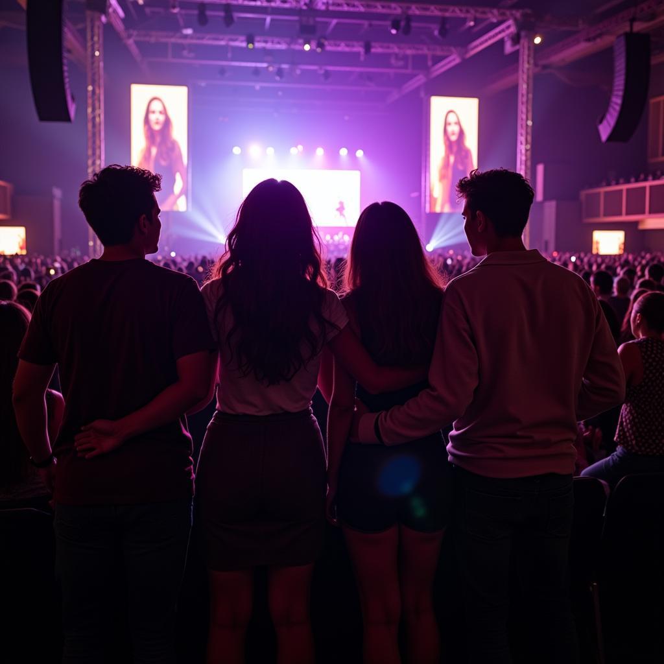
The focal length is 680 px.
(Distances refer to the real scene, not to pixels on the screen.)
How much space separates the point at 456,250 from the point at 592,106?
6459 millimetres

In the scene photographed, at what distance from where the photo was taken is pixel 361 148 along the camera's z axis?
26797mm

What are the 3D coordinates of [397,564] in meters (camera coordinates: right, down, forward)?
(0.19, 0.66, 1.94)

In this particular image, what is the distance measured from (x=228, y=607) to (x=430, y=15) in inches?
651

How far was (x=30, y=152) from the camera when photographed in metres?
21.6

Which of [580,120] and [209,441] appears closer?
[209,441]

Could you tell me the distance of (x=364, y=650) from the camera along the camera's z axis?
1939mm

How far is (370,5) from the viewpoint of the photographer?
1373 cm

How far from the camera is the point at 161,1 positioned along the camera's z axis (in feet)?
52.9

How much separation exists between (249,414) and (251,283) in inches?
13.5

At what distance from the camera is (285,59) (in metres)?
20.0

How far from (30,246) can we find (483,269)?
20695 millimetres

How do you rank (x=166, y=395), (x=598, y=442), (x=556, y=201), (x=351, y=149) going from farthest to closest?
(x=351, y=149) > (x=556, y=201) > (x=598, y=442) > (x=166, y=395)

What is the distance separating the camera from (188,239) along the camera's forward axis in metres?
26.2

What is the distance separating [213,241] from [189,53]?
8305mm

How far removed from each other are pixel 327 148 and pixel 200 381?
26.0 metres

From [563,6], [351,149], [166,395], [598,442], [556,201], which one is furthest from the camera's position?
[351,149]

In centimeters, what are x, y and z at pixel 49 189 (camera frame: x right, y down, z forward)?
(-860, -434, 2077)

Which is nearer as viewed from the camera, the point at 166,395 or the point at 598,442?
the point at 166,395

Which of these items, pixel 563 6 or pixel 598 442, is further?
pixel 563 6

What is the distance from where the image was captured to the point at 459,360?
1.74m

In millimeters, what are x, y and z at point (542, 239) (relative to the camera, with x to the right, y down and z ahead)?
(6992, -3071, 22656)

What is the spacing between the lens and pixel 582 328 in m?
1.80
